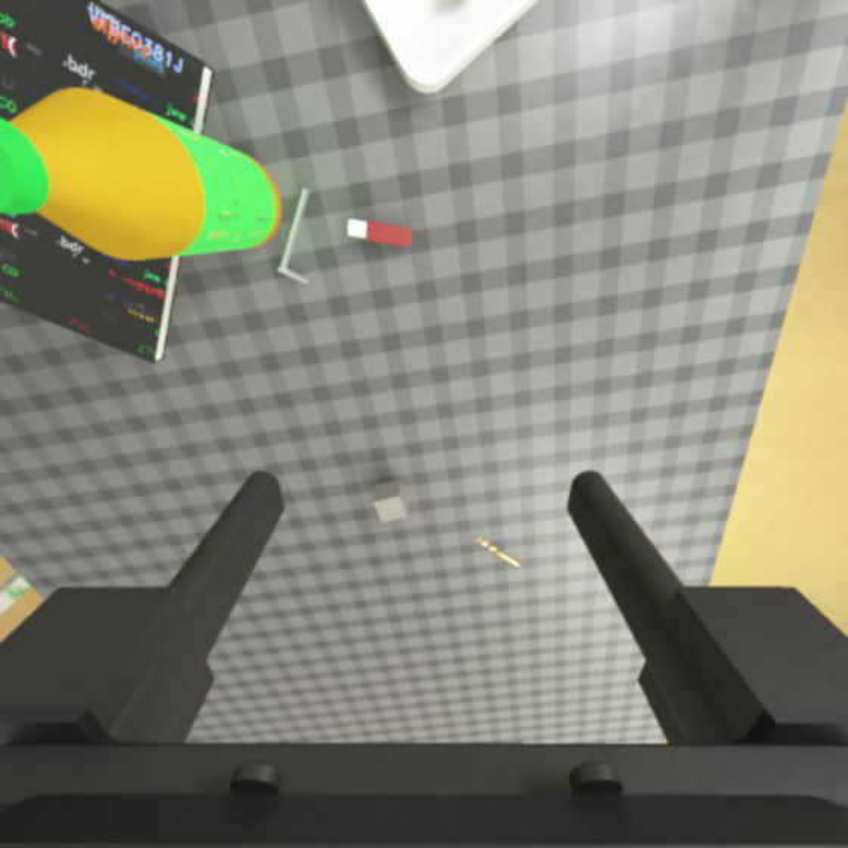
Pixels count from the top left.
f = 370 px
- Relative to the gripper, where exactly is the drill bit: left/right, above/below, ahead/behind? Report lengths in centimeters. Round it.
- Right: 10 centimeters; down: 31 centimeters; forward: 28 centimeters
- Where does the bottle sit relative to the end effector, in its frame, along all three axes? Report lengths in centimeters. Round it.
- Left: 13 centimeters; up: 8 centimeters; forward: 11 centimeters
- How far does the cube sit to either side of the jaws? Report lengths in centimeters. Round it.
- Left: 4 centimeters
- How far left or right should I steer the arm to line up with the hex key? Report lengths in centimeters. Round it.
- Left: 11 centimeters
